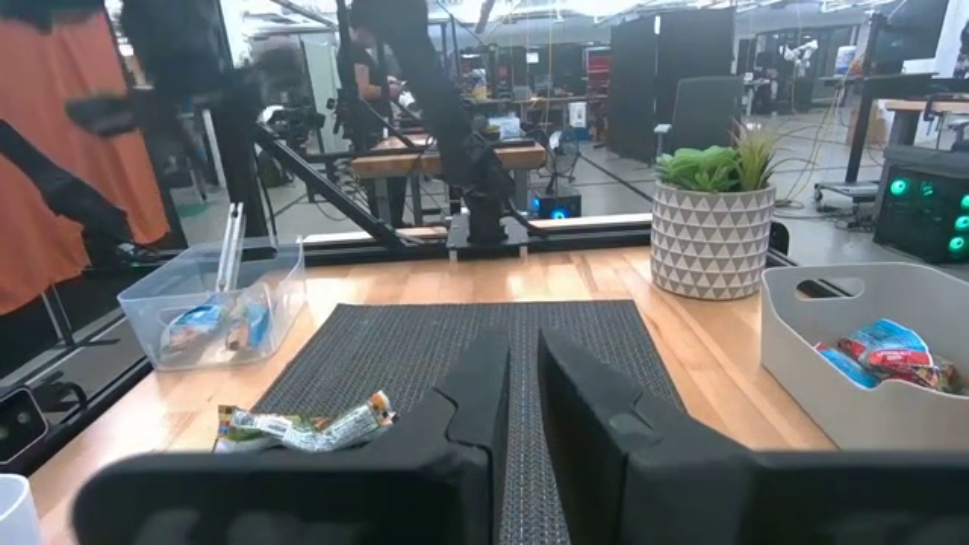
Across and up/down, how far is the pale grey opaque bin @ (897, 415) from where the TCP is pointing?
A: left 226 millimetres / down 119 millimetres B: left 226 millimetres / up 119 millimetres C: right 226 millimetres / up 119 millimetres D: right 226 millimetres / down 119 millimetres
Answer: D
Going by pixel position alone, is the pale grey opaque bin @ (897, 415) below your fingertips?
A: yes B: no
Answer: A
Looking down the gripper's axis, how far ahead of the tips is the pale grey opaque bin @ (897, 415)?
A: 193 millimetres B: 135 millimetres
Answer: B
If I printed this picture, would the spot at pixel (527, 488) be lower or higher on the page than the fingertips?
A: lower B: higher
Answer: A
